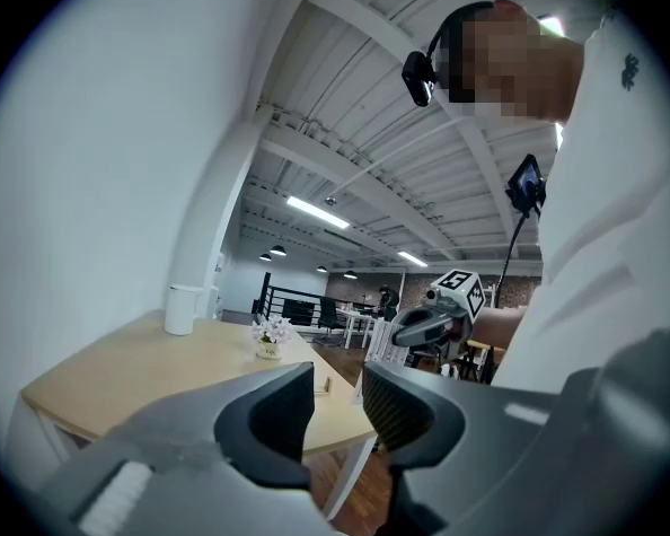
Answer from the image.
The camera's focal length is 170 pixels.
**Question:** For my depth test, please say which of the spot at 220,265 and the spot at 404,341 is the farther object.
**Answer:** the spot at 220,265

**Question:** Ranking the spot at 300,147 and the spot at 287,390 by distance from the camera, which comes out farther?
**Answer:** the spot at 300,147

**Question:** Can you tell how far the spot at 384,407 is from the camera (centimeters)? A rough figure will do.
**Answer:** roughly 8cm

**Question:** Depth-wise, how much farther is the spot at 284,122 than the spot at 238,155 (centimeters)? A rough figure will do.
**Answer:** roughly 40cm

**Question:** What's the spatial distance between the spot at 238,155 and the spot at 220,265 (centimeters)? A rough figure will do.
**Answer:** roughly 138cm

